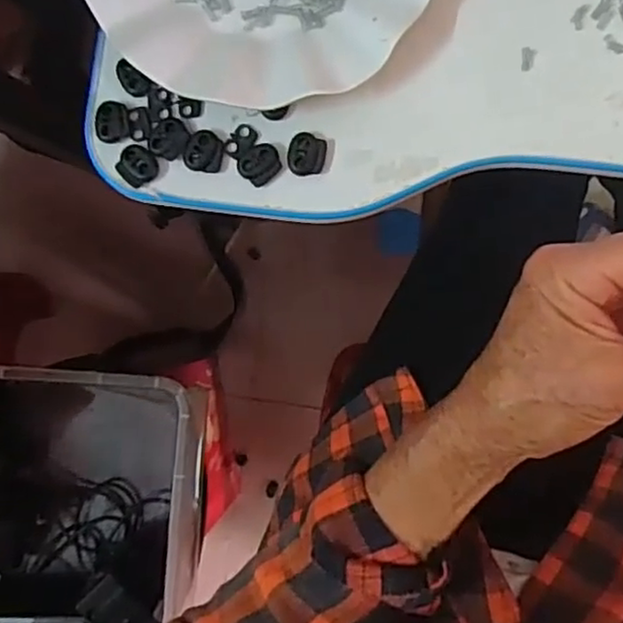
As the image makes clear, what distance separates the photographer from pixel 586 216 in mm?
405

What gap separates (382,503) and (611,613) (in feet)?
0.47

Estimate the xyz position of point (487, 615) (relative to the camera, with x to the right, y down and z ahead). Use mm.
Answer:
(92, 156, 363)

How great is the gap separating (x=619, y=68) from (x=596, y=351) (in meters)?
0.15

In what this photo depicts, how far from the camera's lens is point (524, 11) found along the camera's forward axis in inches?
12.58

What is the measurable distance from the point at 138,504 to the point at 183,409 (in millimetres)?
209

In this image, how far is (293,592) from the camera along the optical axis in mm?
337

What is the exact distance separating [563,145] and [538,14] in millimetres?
68

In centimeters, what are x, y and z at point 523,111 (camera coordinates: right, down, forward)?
(10.6, -10.0, 32.2)

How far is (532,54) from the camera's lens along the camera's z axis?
1.048 ft

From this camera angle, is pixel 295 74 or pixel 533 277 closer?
pixel 533 277

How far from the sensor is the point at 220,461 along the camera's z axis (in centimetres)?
91.6

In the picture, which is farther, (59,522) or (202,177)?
(59,522)

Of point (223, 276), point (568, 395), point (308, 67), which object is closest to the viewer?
point (568, 395)

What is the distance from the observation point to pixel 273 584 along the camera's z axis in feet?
1.12

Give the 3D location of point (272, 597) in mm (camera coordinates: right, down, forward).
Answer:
(-18, 136, 339)

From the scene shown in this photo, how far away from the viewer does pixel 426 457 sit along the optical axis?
0.30 meters

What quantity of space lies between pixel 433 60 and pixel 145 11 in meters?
0.15

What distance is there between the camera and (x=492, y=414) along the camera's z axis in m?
0.27

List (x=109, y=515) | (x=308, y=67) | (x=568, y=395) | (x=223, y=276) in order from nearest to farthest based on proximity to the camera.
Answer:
1. (x=568, y=395)
2. (x=308, y=67)
3. (x=109, y=515)
4. (x=223, y=276)

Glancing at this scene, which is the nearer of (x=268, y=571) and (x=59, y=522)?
(x=268, y=571)

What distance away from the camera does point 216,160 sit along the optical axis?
338mm

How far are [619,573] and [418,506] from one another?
0.489ft
